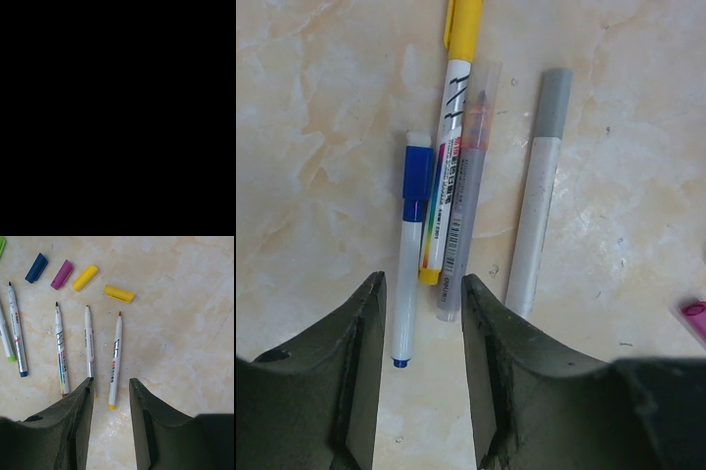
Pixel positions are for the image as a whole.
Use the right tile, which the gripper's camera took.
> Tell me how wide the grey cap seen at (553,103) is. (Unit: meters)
Something like 0.013 m.
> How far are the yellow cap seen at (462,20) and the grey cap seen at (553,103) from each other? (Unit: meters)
Somewhere around 0.053 m.
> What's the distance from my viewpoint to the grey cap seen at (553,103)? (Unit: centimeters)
Looks like 16.9 cm.
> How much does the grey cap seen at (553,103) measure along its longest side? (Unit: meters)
Estimated 0.030 m.
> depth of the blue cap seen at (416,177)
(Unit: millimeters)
Its depth is about 166 mm.
